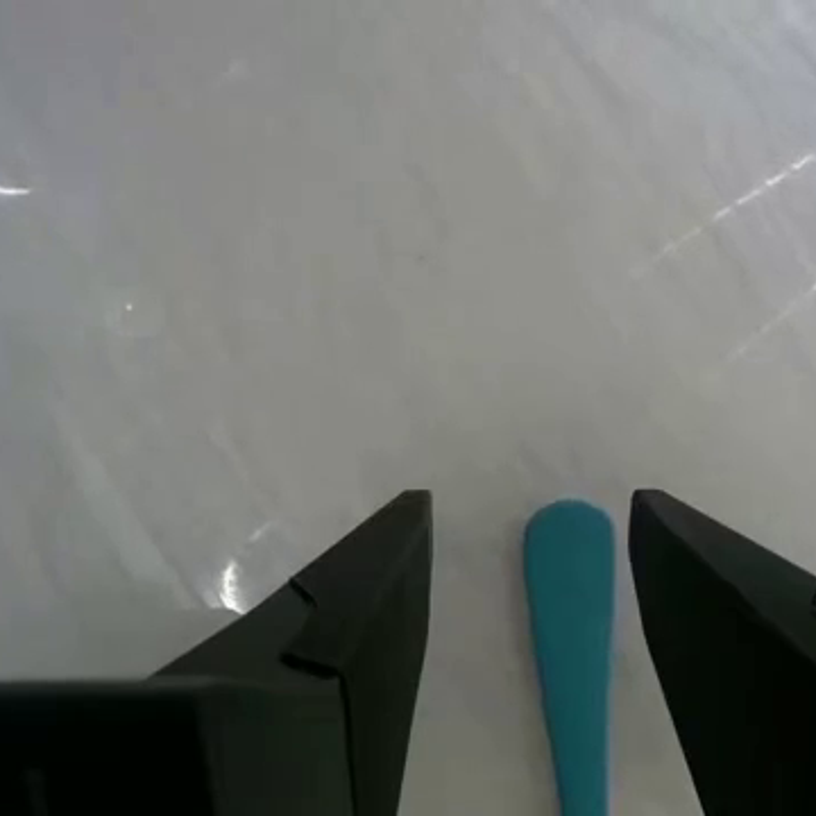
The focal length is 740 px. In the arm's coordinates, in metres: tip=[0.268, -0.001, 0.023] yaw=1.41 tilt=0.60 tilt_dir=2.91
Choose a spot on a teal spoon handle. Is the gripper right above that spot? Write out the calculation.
Teal spoon handle: at (567, 613)
Spot straight below the gripper: (526, 542)
Offset right in the image ≈ 0.007 m
Offset up in the image ≈ -0.013 m
Image right, in the arm's axes = (cos(yaw), sin(yaw)) = (cos(1.41), sin(1.41)) = (0.160, 0.987)
Image up, in the arm's axes = (-sin(yaw), cos(yaw)) = (-0.987, 0.160)
Move = offset right · image right + offset up · image up = 0.007 · (0.160, 0.987) + (-0.013) · (-0.987, 0.160) = (0.014, 0.005) m
Goal = tip + move = (0.268, -0.001) + (0.014, 0.005) = (0.282, 0.004) m
Distance to move = √(0.014² + 0.005²) = 0.015 m
Lined up (within 0.02 m)? 0.015 < 0.02, so yes
